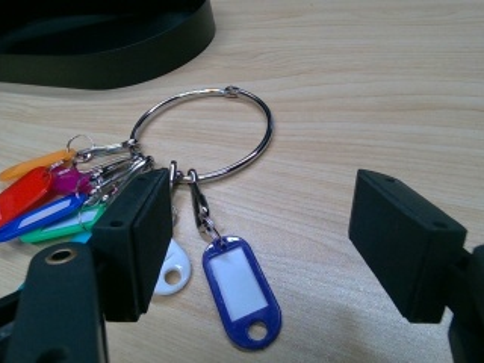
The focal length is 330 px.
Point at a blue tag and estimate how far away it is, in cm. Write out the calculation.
Position in the image: (248, 306)
Opposite edges: (216, 303), (266, 283)
Size in pixels = √((266 - 216)² + (303 - 283)²) = 54 px
Physical size ≈ 2.1 cm
Depth = focal length × physical size / size in pixels = 330 × 2.1 / 54 = 12.8 cm
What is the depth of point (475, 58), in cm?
20.7
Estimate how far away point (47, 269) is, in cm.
6.3
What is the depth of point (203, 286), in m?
0.134
